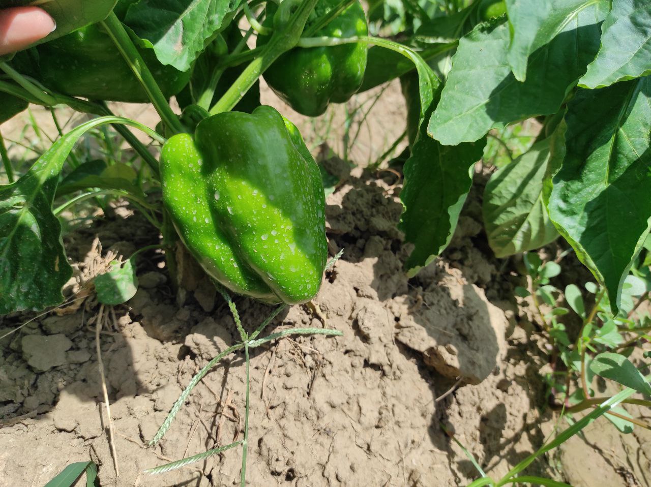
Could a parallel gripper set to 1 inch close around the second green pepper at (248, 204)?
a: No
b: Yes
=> a
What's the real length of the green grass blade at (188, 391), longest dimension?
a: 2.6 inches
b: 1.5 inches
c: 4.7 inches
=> a
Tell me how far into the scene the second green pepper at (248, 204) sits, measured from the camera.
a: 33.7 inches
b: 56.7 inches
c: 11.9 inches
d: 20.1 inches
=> c
